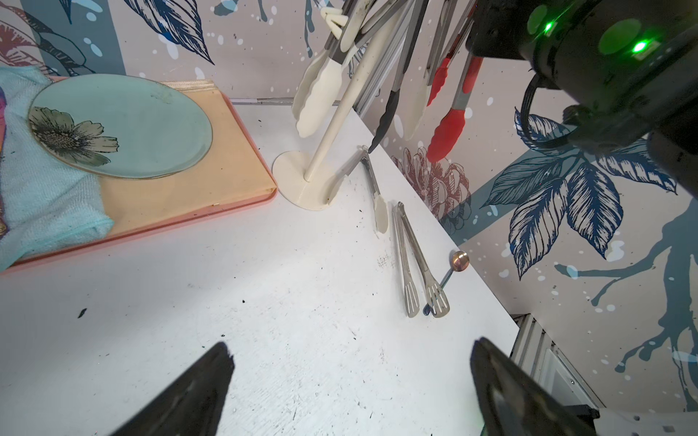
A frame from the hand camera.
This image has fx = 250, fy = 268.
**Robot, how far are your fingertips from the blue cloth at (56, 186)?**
About 386 millimetres

